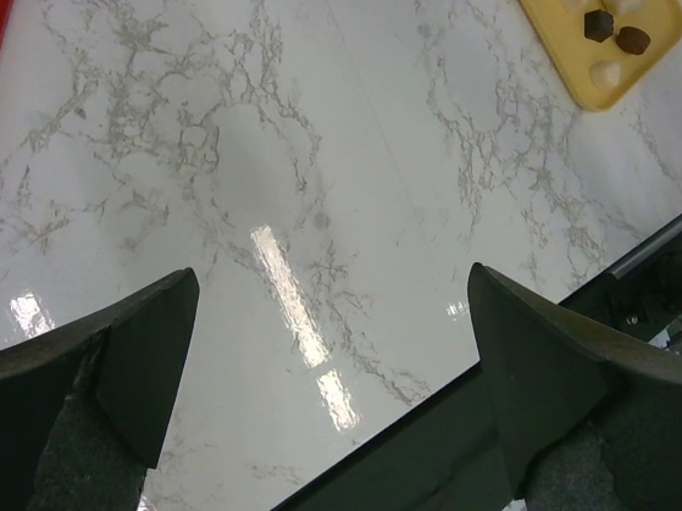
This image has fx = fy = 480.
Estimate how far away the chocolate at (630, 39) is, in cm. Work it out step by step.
Physical size ≈ 3.3 cm
Opposite edges: (618, 33), (646, 47)
Size in pixels = √((646 − 618)² + (47 − 33)²) = 31 px
Distance = focal length × physical size / size in pixels = 480 × 3.3 / 31 = 51.1 cm
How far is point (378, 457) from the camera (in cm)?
36.2
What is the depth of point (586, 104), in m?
0.48
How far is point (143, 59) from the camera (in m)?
0.32
